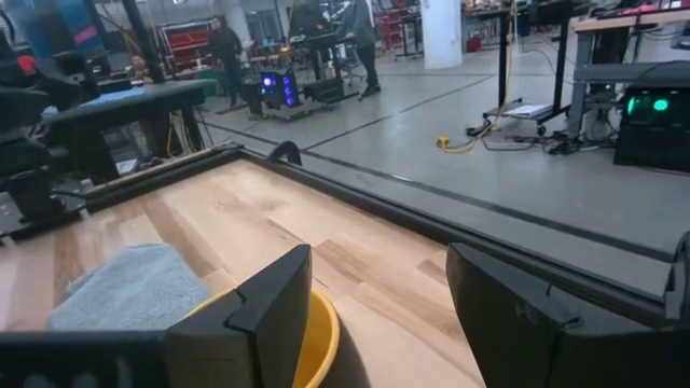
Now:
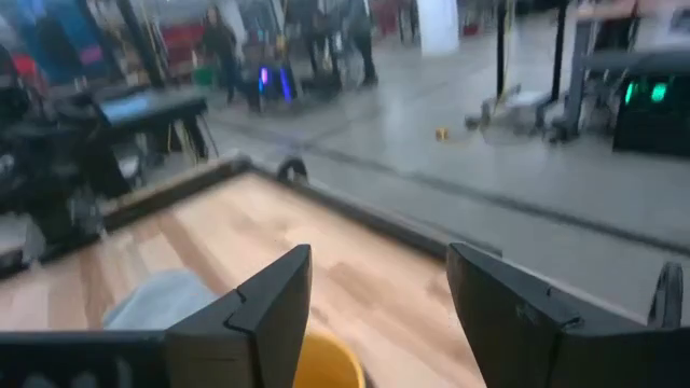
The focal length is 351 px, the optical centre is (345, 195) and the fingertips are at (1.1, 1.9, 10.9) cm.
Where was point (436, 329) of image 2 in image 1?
[427, 304]
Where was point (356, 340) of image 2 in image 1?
[341, 314]
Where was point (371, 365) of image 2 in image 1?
[358, 340]
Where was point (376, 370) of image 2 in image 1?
[363, 344]
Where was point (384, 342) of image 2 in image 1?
[371, 315]
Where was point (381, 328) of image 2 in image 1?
[369, 303]
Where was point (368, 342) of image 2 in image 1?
[354, 316]
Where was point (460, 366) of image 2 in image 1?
[453, 342]
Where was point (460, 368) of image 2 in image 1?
[453, 343]
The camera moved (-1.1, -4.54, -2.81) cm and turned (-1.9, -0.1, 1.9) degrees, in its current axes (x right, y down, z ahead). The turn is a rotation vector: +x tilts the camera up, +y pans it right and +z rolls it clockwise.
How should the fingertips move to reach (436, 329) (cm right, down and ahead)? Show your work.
Same point in image 1: (427, 304)
Lens distortion: small
With the camera's turn undone = (427, 304) rotated by (1.9, 0.1, -1.9) degrees = (430, 289)
Disparity in y = 289 - 329 = -40 px
Pixels from centre = 289 - 195 = 94 px
Depth = (focal length * move down - pixels from centre * move ahead) / disparity = (351 * (-4.54) - 94 * (-2.81)) / (-40) = (-1593.54 - (-264.14)) / (-40) = -1329.4 / (-40) = 33.2 cm
Right of the camera = (x - centre x) * depth / focal length = (436 - 345) * 33.2 / 351 = 8.6 cm
Down from the camera = (y - centre y) * depth / focal length = (329 - 195) * 33.2 / 351 = 12.7 cm
Offset = (right, down, depth) - fingertips = (8.6, 12.7, 33.2) - (1.1, 1.9, 10.9) = (7.5, 10.8, 22.3) cm
Between the fingers? no
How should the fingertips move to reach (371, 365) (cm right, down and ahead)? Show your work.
Same point in image 1: (358, 340)
Lens distortion: small
With the camera's turn undone = (358, 340) rotated by (1.9, 0.1, -1.9) degrees = (363, 326)
Disparity in y = 326 - 365 = -39 px
Pixels from centre = 326 - 195 = 131 px
Depth = (focal length * move down - pixels from centre * move ahead) / disparity = (351 * (-4.54) - 131 * (-2.81)) / (-39) = (-1593.54 - (-368.11)) / (-39) = -1225.43 / (-39) = 31.4 cm
Right of the camera ≈ 2.4 cm
Down from the camera ≈ 15.3 cm
Offset = (right, down, depth) - fingertips = (2.4, 15.3, 31.4) - (1.1, 1.9, 10.9) = (1.3, 13.4, 20.5) cm
Between the fingers? no
